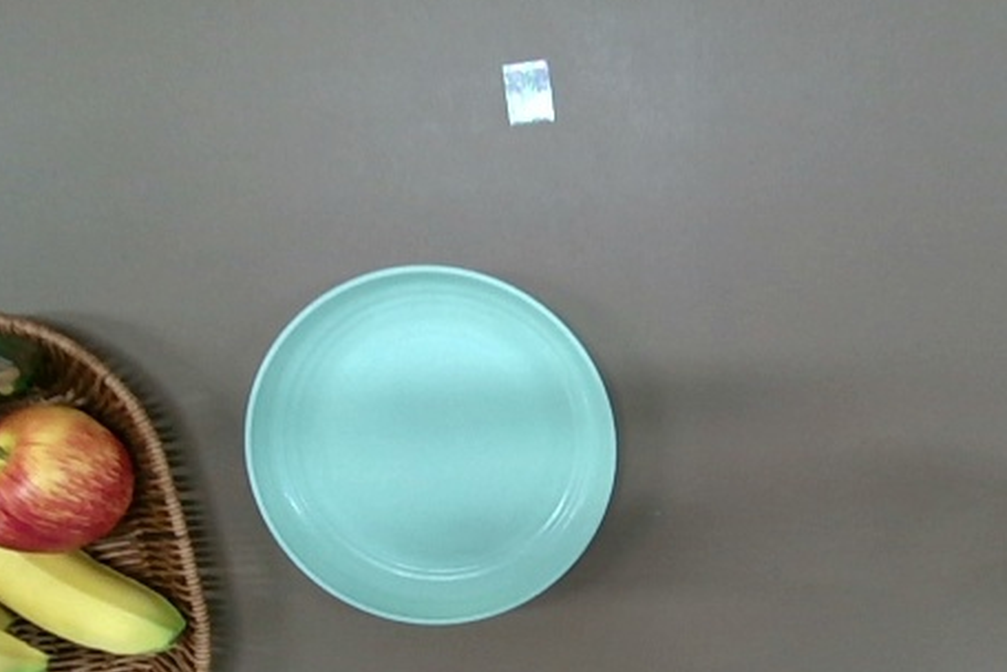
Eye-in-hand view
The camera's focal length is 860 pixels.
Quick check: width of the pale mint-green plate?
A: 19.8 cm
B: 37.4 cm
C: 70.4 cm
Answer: A: 19.8 cm
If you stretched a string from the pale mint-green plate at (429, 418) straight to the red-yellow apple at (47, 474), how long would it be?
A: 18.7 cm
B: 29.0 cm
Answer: A: 18.7 cm
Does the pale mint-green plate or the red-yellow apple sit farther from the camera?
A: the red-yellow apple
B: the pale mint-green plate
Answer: B: the pale mint-green plate
